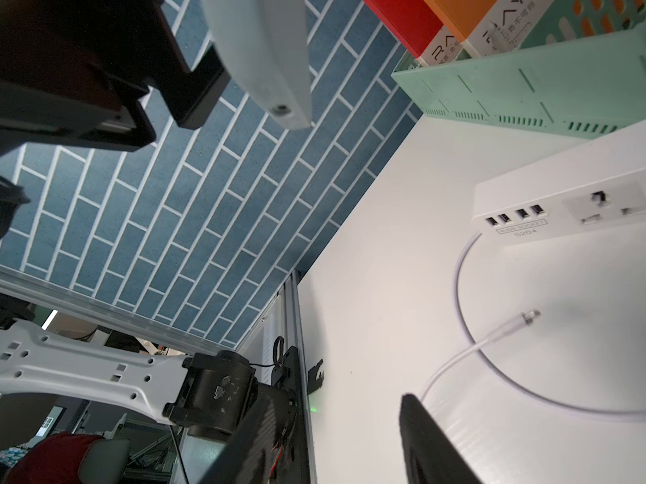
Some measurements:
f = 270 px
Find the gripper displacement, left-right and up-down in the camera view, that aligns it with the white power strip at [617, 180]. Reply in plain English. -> The planar move that aligns the end effector with the white power strip at [617, 180] is 15.9 centimetres to the right and 5.3 centimetres up.
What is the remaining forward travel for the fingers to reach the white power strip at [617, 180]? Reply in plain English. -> To be level with the white power strip at [617, 180], the gripper must still advance 8.9 centimetres.
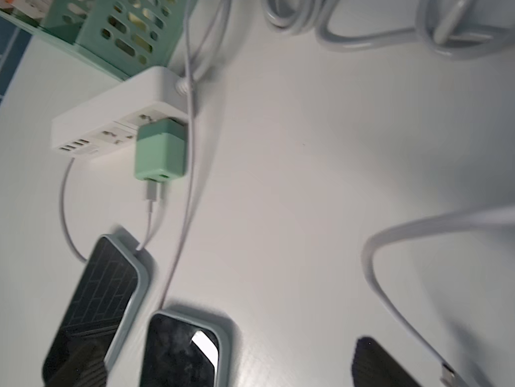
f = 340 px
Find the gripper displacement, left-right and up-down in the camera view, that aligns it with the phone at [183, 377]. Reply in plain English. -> The planar move that aligns the end effector with the phone at [183, 377] is 2.4 centimetres to the left and 13.4 centimetres down.
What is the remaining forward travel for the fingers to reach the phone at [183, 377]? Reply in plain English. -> To be level with the phone at [183, 377], the gripper must still advance 7.7 centimetres.
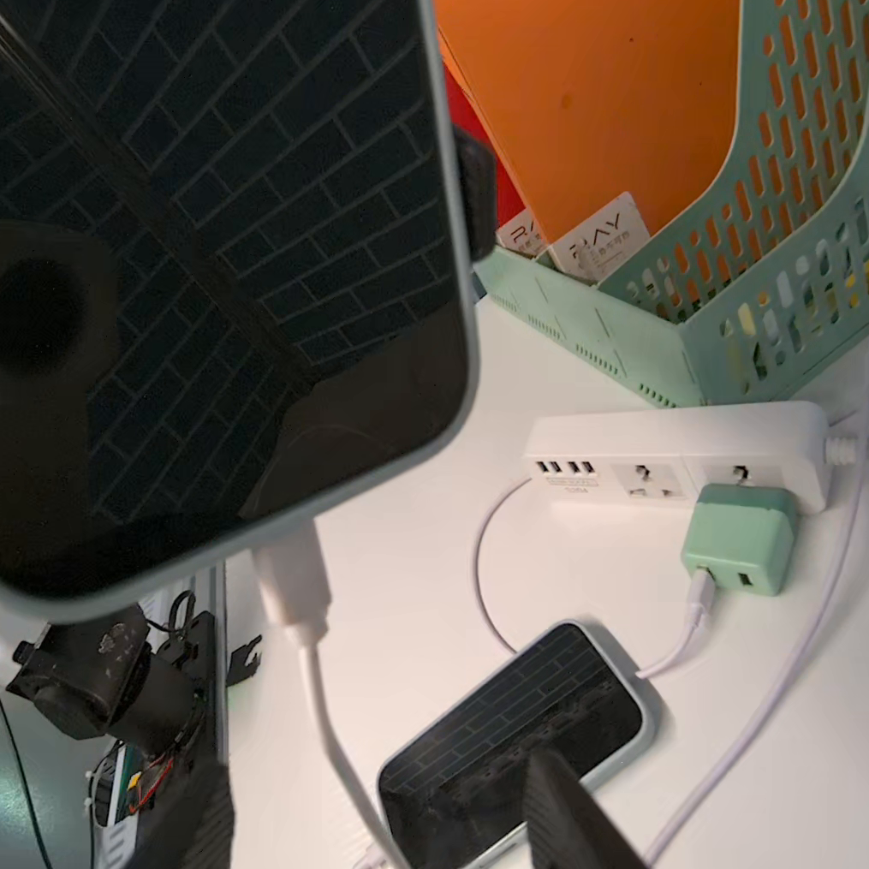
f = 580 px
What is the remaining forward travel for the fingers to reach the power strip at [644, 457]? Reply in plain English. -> To be level with the power strip at [644, 457], the gripper must still advance 21.9 centimetres.
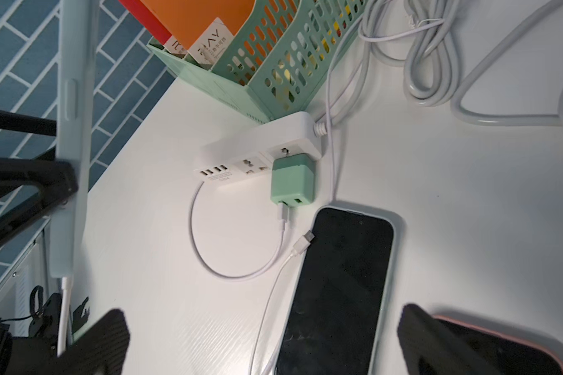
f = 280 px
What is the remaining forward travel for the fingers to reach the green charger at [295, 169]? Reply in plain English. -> To be level with the green charger at [295, 169], the gripper must still advance 18.6 centimetres.
